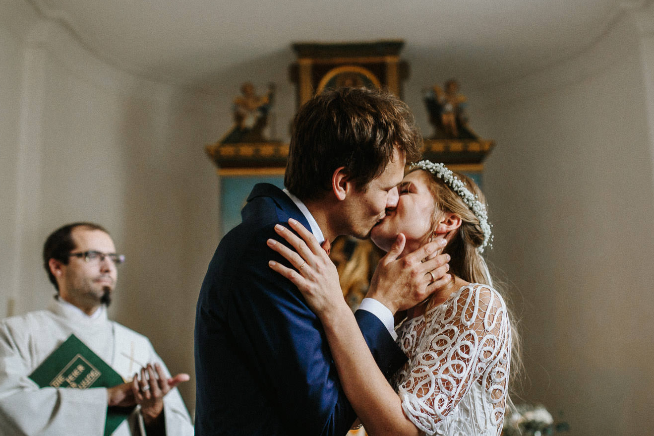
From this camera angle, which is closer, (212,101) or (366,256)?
(366,256)

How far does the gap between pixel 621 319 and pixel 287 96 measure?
3770 millimetres

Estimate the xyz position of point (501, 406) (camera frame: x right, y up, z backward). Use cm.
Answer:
(47, -51, -230)

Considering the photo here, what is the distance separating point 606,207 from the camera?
287 inches

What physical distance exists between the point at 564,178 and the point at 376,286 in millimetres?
5975

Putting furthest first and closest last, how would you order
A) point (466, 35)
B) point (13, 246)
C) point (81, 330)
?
point (466, 35) → point (13, 246) → point (81, 330)

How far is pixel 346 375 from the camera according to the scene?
191cm

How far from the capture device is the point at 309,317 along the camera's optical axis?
1931mm

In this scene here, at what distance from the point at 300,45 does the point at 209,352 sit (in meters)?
5.87

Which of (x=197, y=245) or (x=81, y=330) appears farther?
(x=197, y=245)

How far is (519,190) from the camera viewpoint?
8.22 metres

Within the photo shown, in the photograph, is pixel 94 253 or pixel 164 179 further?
pixel 164 179

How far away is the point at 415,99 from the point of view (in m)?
8.68

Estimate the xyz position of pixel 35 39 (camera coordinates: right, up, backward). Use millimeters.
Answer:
(-2246, 1375, -6803)

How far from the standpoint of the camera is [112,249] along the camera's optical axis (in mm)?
4254

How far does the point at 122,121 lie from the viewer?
26.1ft

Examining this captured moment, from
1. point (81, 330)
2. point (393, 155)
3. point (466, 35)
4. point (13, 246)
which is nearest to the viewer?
point (393, 155)

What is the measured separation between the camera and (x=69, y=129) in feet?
23.6

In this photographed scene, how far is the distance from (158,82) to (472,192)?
20.1ft

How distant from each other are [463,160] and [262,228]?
18.5 ft

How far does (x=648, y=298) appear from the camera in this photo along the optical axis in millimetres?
6712

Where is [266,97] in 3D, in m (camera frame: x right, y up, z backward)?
(-0.53, 1.06, -7.63)

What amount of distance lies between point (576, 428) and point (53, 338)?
4.90 metres
